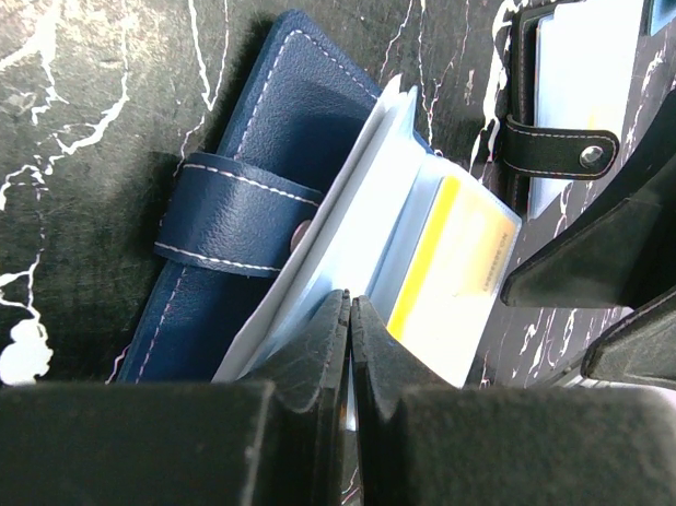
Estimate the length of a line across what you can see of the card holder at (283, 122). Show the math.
Actual span ~ 2.9 cm
Edges: (177, 175), (289, 243)
Span in the image = sqrt((289 - 177)**2 + (243 - 175)**2) = 131 px
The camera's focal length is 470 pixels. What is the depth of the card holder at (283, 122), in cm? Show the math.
Depth = focal length * actual span / span in the image = 470 * 2.9 / 131 = 10.4 cm
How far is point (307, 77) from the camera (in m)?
0.116
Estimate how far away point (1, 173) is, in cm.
7.7
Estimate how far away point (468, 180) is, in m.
0.163
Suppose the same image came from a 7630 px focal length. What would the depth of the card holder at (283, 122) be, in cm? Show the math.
Depth = focal length * actual span / span in the image = 7630 * 2.9 / 131 = 168.9 cm
